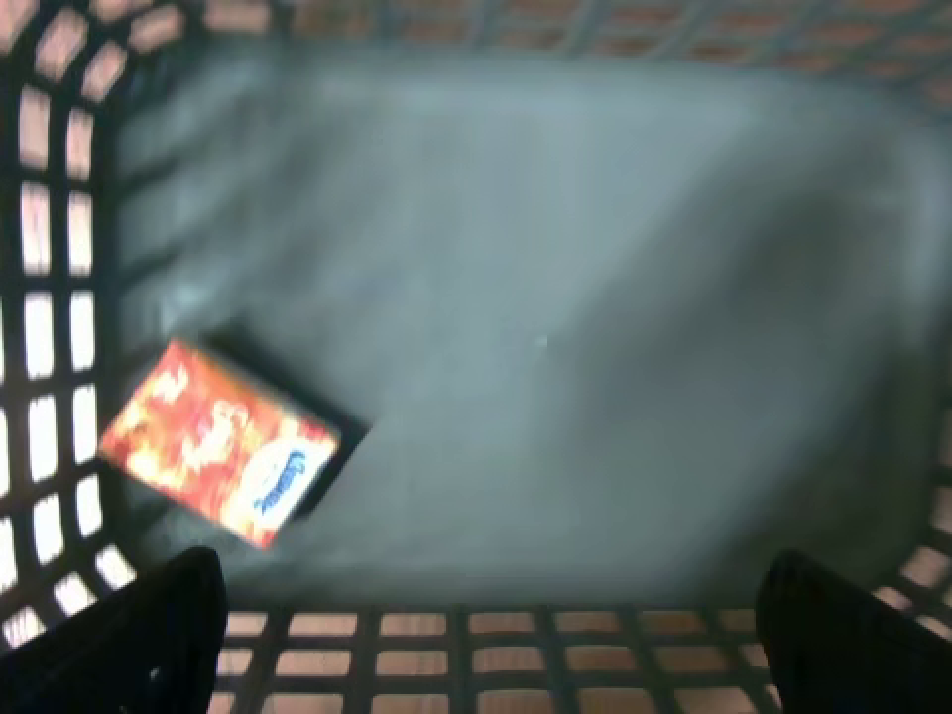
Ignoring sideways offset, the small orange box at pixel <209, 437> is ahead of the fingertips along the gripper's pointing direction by 13.6 cm.
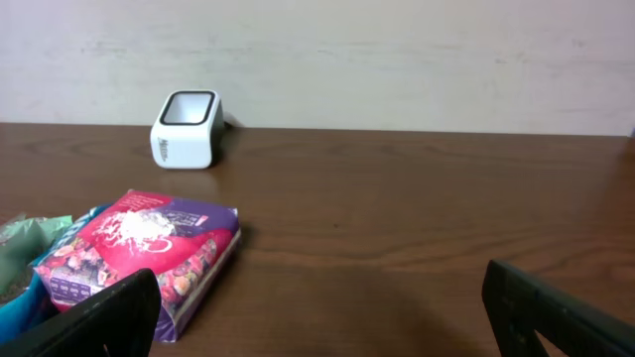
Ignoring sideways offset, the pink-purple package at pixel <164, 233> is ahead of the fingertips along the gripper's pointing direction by 15.2 cm.
